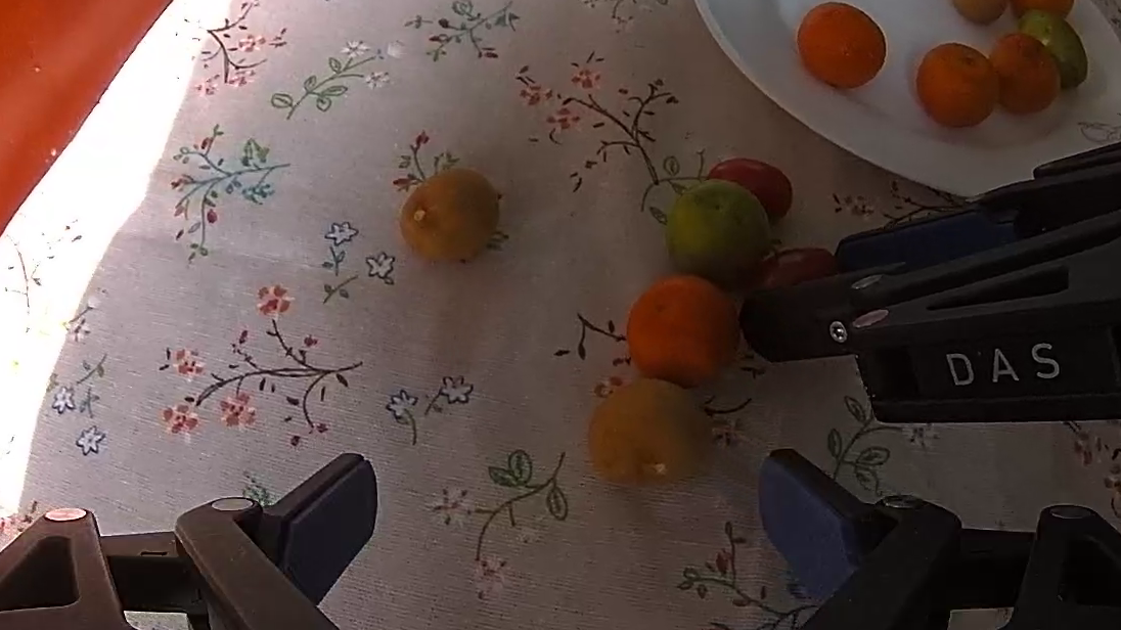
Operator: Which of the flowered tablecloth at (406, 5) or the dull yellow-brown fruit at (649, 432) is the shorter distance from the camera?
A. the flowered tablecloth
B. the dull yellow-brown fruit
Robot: B.
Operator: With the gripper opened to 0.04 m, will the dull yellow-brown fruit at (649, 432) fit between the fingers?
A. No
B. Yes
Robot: B.
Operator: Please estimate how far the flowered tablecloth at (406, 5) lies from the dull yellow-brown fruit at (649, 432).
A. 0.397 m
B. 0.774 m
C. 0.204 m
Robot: C.
